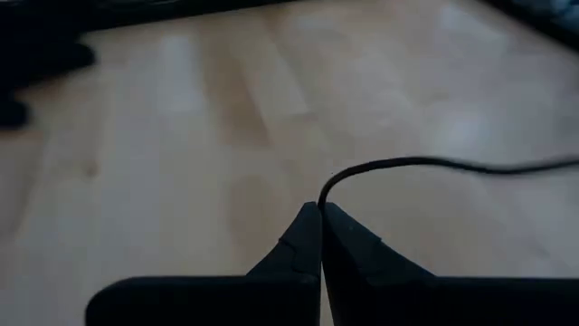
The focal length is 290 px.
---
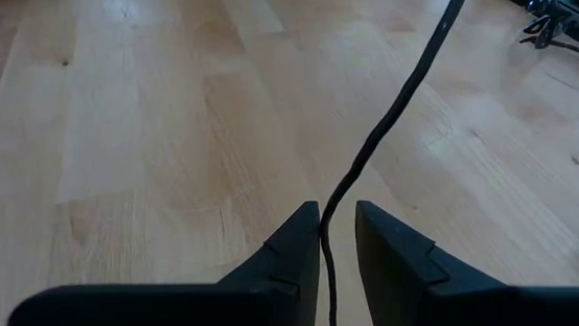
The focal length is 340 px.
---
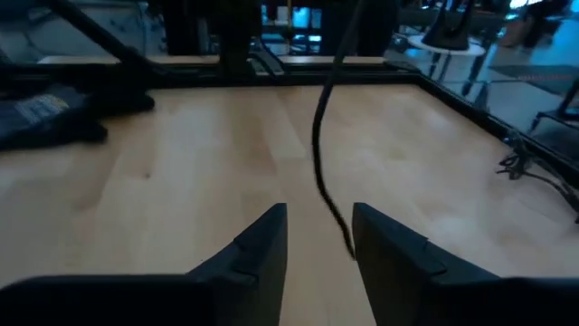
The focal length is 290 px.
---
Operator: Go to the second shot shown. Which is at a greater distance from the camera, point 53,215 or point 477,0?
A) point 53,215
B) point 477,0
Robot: B)
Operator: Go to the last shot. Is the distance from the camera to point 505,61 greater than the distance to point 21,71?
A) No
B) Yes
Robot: B)
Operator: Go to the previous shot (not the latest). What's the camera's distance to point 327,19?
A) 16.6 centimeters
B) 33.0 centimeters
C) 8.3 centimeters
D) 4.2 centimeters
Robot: B)
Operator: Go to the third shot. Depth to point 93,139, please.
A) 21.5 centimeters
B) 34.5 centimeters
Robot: B)
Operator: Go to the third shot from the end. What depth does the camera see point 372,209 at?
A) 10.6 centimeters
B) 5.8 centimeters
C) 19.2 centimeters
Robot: C)
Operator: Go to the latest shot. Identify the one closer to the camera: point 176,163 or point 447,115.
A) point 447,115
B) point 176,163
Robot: B)
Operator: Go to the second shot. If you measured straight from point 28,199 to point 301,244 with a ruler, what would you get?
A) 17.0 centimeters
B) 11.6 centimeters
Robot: A)
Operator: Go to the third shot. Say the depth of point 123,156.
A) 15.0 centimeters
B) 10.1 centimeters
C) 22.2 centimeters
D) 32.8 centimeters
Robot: D)
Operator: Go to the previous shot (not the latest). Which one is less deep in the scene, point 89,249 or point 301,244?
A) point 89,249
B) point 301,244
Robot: B)
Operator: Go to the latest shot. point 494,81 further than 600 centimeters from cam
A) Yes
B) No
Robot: B)
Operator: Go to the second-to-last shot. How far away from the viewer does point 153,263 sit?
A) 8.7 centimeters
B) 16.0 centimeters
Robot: B)
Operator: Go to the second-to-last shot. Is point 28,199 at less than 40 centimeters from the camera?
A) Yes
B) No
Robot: A)
